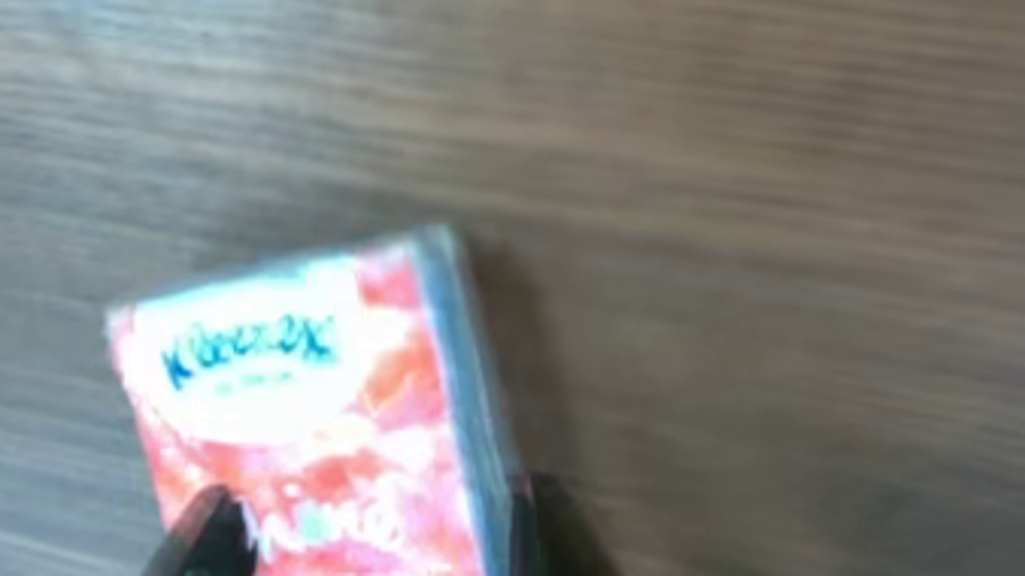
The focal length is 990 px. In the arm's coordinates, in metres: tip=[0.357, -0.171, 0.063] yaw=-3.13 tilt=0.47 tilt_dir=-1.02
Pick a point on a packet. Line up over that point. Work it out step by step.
Packet: pixel (304, 380)
Where the gripper would land: (509, 365)
Gap right in the picture ≈ -0.017 m
Gap up in the picture ≈ 0.008 m
Picture right, in the arm's axes = (cos(yaw), sin(yaw)) = (cos(-3.13), sin(-3.13)) = (-1.000, -0.012)
Picture up, in the arm's axes = (-sin(yaw), cos(yaw)) = (0.012, -1.000)
Move = gap right × picture right + gap up × picture up = -0.017 × (-1.000, -0.012) + 0.008 × (0.012, -1.000) = (0.017, -0.008) m
Target = tip + move = (0.357, -0.171) + (0.017, -0.008) = (0.374, -0.179) m
Length of the move = √(0.017² + (-0.008)²) = 0.019 m
Lined up already (within 0.02 m)? 0.019 < 0.02, so yes
